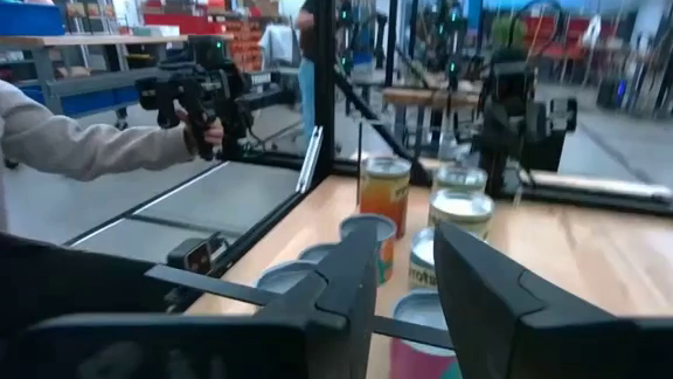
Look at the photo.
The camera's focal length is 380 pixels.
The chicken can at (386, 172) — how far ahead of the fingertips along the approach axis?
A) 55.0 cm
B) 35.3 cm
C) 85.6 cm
B) 35.3 cm
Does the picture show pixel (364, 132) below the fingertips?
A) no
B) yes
A) no
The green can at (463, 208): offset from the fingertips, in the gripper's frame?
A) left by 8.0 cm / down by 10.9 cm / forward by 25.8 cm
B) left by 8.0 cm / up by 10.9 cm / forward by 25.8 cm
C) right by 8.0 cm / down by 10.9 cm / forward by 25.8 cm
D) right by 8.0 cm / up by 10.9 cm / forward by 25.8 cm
C) right by 8.0 cm / down by 10.9 cm / forward by 25.8 cm
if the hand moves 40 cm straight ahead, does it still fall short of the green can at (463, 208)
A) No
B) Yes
A) No
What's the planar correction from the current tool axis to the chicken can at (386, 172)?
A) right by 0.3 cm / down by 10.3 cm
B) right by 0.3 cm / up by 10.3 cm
A) right by 0.3 cm / down by 10.3 cm
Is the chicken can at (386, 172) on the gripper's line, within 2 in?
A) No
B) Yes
A) No
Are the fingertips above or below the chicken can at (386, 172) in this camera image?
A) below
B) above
A) below
